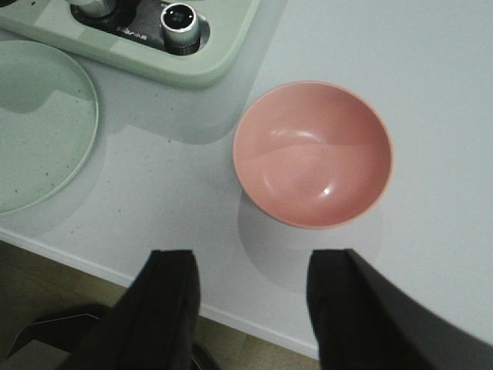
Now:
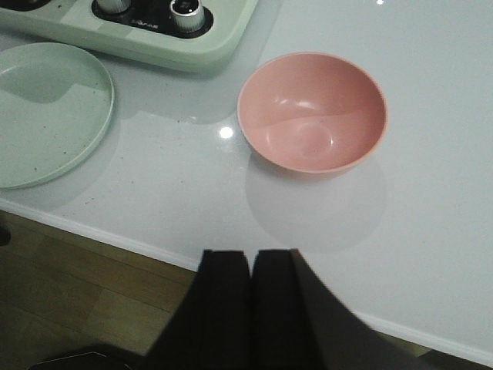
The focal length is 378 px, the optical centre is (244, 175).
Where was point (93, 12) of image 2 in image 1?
[72, 14]
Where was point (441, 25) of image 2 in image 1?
[458, 35]
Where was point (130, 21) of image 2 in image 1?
[115, 29]
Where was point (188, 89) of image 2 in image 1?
[180, 102]
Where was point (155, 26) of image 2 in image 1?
[144, 37]
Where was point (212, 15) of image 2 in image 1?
[208, 26]
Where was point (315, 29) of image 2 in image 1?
[321, 33]
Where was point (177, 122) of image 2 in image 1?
[168, 141]
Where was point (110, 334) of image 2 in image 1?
[101, 294]
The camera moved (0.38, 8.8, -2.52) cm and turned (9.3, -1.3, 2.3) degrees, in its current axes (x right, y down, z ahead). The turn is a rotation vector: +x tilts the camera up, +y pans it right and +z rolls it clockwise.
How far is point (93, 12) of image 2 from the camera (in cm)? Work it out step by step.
In image 1: (72, 14)
Lens distortion: small
With the camera's turn undone = (72, 14) rotated by (-9.3, 1.3, -2.3) degrees = (86, 90)
Shift in y = 90 - 12 = 78 px
Pixels from centre = 90 - 175 = -85 px
Depth = (focal length * move down - pixels from centre * move ahead) / shift = (378 * 8.8 - (-85) * (-2.52)) / 78 = (3326.4 - 214.2) / 78 = 3112.2 / 78 = 39.9 cm
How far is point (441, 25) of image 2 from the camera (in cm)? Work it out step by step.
In image 1: (458, 35)
Lens distortion: small
With the camera's turn undone = (458, 35) rotated by (-9.3, 1.3, -2.3) degrees = (455, 92)
Shift in y = 92 - 25 = 67 px
Pixels from centre = 92 - 175 = -83 px
Depth = (focal length * move down - pixels from centre * move ahead) / shift = (378 * 8.8 - (-83) * (-2.52)) / 67 = (3326.4 - 209.16) / 67 = 3117.24 / 67 = 46.5 cm
